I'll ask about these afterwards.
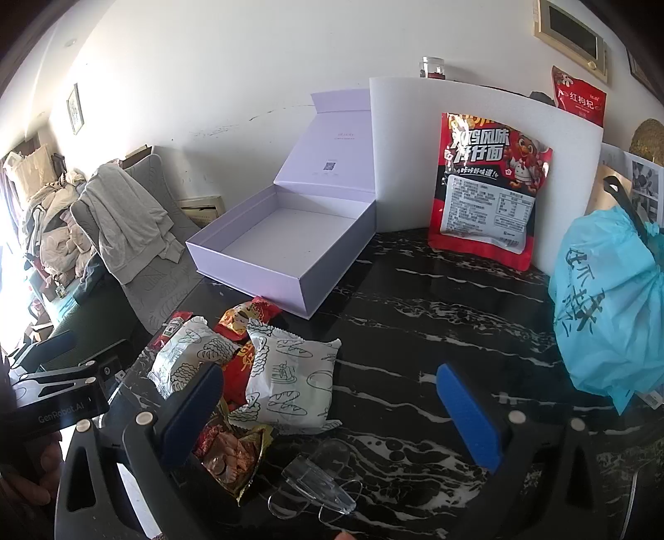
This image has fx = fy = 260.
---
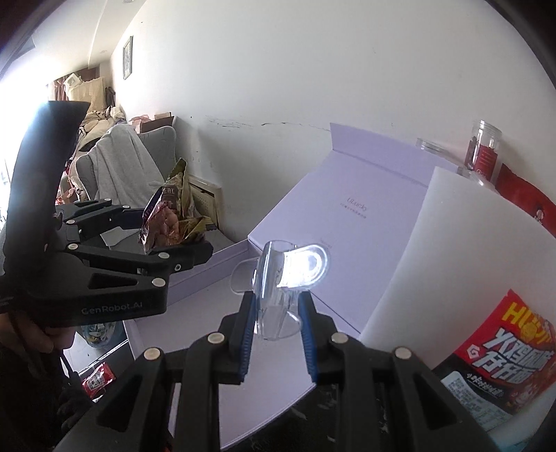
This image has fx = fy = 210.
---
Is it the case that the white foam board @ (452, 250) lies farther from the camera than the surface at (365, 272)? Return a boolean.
false
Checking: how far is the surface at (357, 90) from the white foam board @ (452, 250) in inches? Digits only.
15.4
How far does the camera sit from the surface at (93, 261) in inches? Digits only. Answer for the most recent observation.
3.3
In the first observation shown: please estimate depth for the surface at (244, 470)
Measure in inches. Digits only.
5.6
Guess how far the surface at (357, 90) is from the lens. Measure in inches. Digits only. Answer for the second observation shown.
13.2
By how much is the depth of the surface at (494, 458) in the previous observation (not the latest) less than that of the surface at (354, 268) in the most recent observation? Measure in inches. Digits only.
7.6
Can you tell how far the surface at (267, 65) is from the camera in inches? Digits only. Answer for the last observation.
16.8
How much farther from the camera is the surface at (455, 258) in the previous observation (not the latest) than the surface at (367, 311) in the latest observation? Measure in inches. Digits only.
4.8
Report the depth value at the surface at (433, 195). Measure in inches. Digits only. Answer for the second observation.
4.2
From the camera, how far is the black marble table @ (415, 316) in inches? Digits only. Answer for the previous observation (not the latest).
10.7
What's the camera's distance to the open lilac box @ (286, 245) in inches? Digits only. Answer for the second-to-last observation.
15.5
